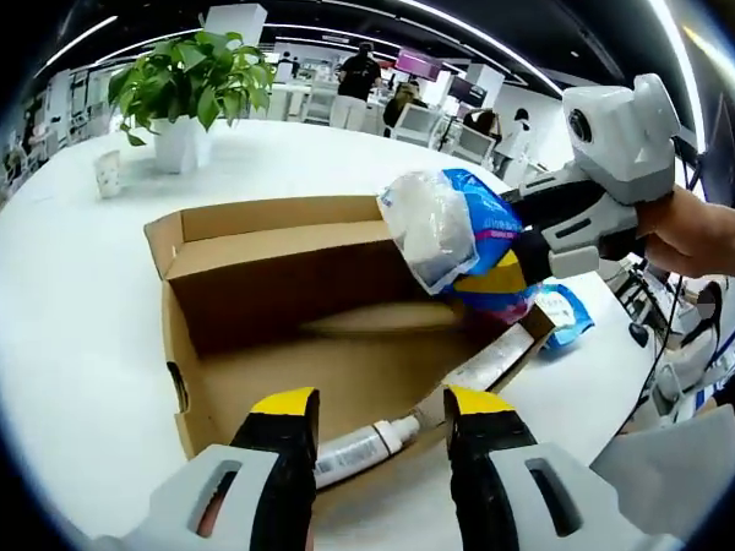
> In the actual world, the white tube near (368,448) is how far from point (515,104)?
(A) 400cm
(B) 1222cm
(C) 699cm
C
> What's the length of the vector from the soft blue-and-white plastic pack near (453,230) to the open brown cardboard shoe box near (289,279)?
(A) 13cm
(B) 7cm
A
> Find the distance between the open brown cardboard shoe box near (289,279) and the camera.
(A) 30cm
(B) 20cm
B
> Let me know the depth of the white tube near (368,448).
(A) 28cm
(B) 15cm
B
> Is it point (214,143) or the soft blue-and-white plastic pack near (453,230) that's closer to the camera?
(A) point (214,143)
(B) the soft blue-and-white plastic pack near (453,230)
B
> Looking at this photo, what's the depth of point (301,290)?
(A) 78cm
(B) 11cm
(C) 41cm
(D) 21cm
D
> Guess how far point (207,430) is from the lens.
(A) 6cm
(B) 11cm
B
